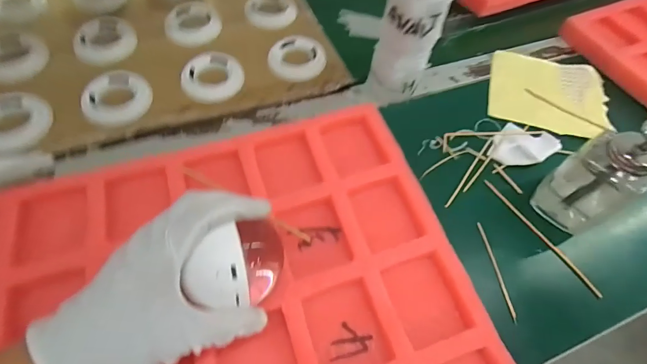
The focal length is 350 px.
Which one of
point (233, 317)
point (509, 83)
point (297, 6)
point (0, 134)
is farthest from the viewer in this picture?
point (297, 6)

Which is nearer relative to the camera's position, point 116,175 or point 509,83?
point 116,175

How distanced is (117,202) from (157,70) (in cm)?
18.8

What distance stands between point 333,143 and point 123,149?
0.21 metres

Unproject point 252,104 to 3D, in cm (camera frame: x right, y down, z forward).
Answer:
(-8.3, -9.1, 40.8)

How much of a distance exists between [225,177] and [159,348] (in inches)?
6.14

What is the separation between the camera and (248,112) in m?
0.40

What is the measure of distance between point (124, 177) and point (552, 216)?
424 mm

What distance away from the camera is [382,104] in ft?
1.37

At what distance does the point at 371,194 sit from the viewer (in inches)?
12.62

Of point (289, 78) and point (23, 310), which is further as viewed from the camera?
point (289, 78)

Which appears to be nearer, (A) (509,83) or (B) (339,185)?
(B) (339,185)

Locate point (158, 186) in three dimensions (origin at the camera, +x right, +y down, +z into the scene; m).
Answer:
(-0.153, 0.004, 0.321)

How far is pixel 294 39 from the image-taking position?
1.466 feet

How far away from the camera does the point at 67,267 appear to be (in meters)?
0.26

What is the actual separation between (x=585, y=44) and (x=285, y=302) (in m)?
0.54

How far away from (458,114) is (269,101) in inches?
9.04

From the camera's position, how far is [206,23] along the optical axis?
0.47 m

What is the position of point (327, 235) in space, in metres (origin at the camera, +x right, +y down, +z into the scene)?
(0.003, 0.048, 0.313)

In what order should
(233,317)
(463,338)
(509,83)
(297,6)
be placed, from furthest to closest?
(297,6)
(509,83)
(463,338)
(233,317)

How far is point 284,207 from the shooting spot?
31.5 centimetres

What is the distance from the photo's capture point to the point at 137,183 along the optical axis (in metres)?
0.32

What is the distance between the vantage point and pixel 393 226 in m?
0.31
